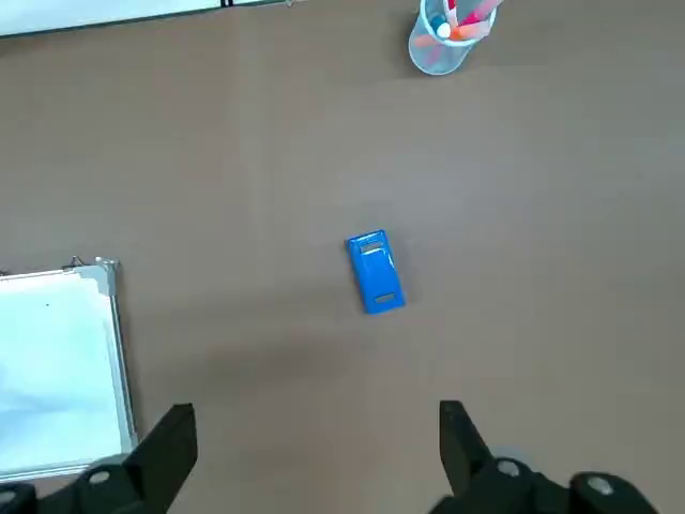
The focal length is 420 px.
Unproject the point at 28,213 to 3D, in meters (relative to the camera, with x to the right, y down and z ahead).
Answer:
(-0.451, -0.065, 0.587)

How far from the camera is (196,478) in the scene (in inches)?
23.82

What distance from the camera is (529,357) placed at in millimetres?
598

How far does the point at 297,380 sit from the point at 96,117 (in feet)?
1.544

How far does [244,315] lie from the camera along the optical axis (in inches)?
23.41

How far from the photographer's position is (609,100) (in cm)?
58.2

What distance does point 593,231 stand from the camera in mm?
590

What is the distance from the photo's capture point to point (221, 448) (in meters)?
0.604

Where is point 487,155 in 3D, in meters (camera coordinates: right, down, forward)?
(0.203, -0.146, 0.585)

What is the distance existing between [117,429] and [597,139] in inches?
31.58

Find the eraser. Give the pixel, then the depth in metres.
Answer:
(376,272), 0.560 metres

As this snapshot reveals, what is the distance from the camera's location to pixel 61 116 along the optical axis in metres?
0.581

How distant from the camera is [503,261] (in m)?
0.592

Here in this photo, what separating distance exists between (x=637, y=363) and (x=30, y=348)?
34.44 inches

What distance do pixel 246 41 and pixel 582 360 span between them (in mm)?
663
